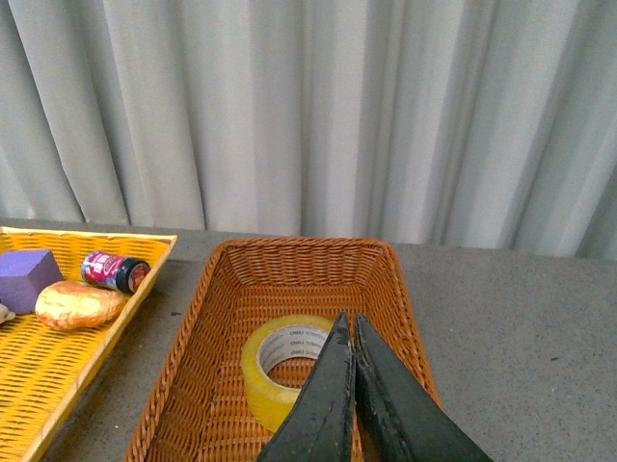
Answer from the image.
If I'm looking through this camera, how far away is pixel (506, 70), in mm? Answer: 536 mm.
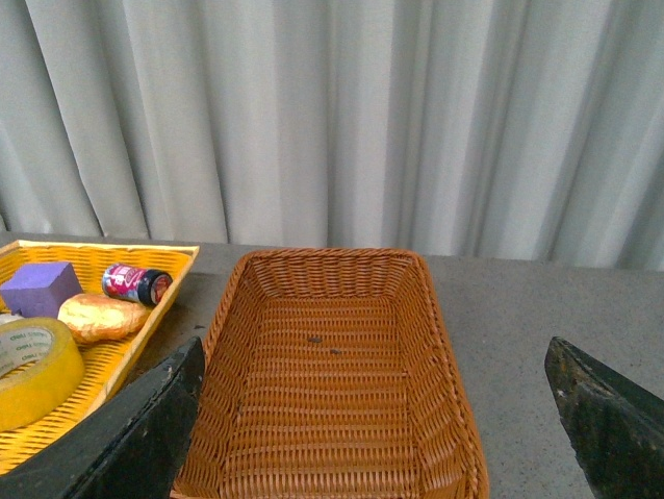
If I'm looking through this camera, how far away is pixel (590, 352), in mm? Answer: 490 mm.
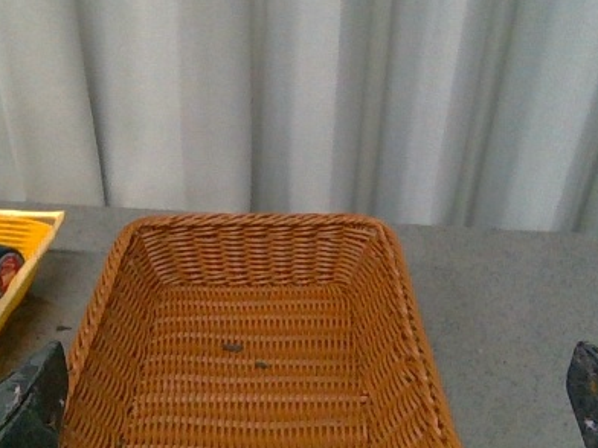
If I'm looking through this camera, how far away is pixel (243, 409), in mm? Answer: 431 mm.
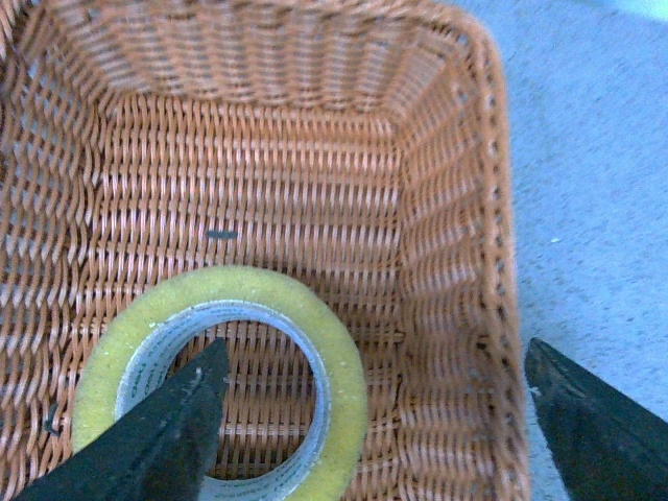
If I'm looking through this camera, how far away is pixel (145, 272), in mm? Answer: 214 mm.
